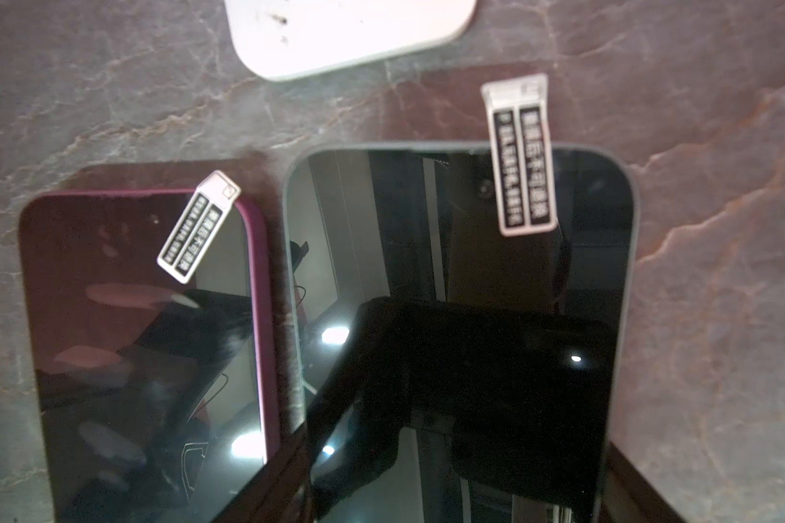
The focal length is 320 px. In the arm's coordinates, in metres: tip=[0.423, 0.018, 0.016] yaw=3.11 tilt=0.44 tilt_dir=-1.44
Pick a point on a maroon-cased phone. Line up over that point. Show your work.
Maroon-cased phone: at (133, 322)
Where the gripper would land: (441, 440)
Error right in the picture ≈ -0.089 m
Error up in the picture ≈ 0.032 m
Picture right, in the arm's axes = (cos(yaw), sin(yaw)) = (cos(3.11), sin(3.11)) = (-1.000, 0.032)
Picture up, in the arm's axes = (-sin(yaw), cos(yaw)) = (-0.032, -1.000)
Move = error right × picture right + error up × picture up = -0.089 × (-1.000, 0.032) + 0.032 × (-0.032, -1.000) = (0.088, -0.035) m
Goal = tip + move = (0.423, 0.018) + (0.088, -0.035) = (0.511, -0.017) m
Length of the move = √(0.088² + (-0.035)²) = 0.095 m
Lined up before the move (within 0.02 m)? 0.095 ≥ 0.02, so no
